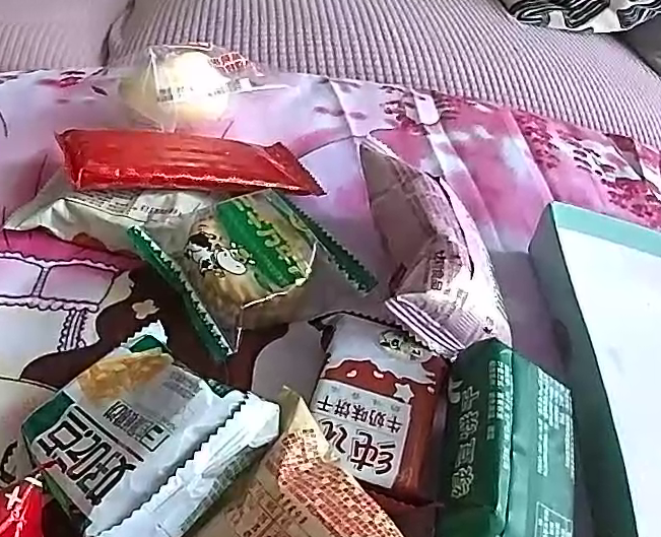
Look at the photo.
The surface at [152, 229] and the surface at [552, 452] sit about 17.1 centimetres from each other.
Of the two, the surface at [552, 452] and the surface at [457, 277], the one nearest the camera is the surface at [552, 452].
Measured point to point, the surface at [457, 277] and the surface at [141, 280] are 12.4 centimetres apart.
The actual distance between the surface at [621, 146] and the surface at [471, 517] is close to 38.8 centimetres.
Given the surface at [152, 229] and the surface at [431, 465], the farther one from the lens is the surface at [152, 229].
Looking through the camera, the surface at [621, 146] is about 45.2 centimetres away.
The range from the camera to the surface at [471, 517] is 16.3 centimetres.
